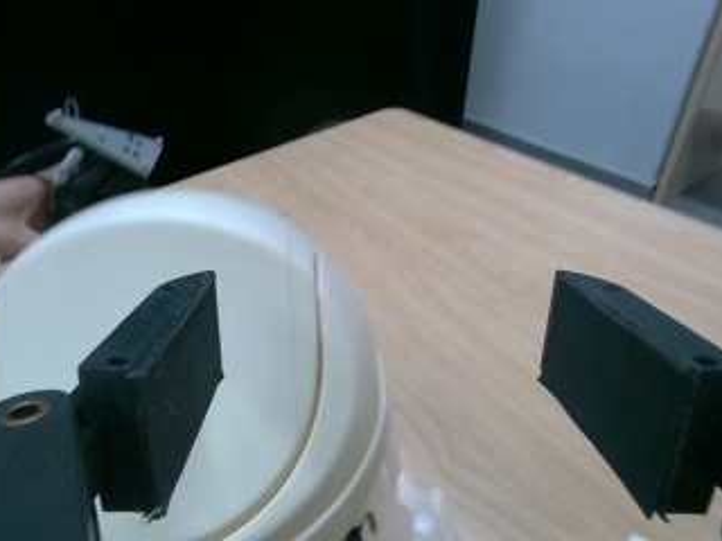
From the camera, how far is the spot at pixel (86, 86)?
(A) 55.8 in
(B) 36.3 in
B
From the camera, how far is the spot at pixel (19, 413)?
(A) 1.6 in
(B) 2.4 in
B
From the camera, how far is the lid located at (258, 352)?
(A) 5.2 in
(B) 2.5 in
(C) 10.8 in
A
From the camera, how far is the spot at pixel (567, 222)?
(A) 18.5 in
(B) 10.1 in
A
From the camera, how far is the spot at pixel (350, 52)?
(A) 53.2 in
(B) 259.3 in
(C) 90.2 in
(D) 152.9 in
A
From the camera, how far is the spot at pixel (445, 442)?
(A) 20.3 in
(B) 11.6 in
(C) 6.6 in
B
